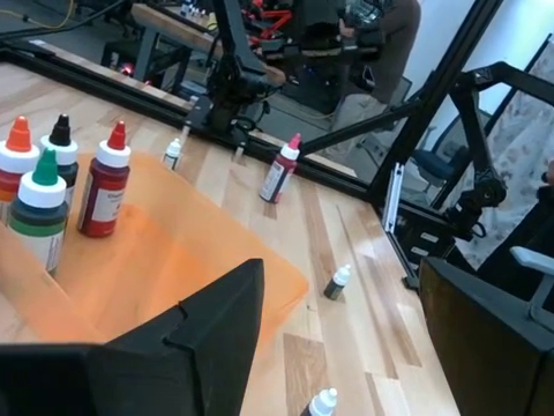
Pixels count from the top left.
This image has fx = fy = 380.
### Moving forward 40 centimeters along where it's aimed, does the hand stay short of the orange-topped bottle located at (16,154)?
no

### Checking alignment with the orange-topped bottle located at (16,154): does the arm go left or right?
The orange-topped bottle located at (16,154)? left.

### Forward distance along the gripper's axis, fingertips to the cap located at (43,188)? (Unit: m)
Looks like 0.155 meters.

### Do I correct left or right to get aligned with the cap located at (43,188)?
The cap located at (43,188)? left.

